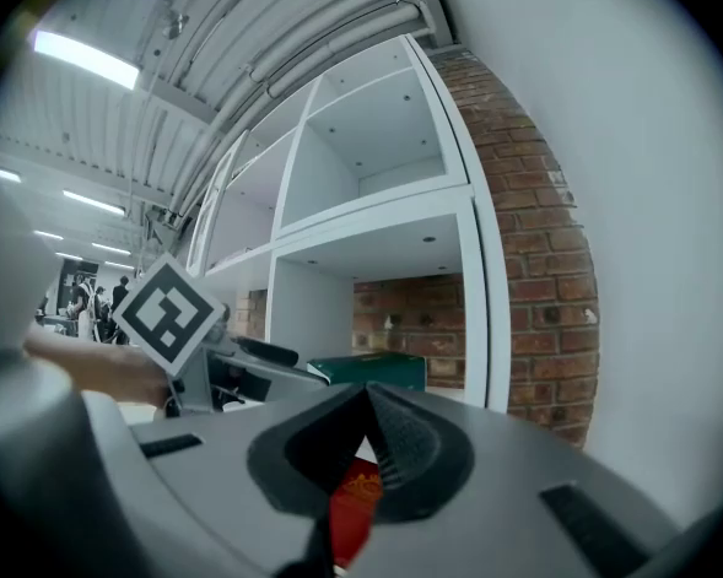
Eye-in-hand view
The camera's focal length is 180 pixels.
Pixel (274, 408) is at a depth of 67 mm.
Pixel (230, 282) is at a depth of 584 mm.
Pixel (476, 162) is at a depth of 150 mm.
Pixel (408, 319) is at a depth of 472 mm.
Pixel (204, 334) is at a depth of 107 mm.
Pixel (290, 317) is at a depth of 290 mm.
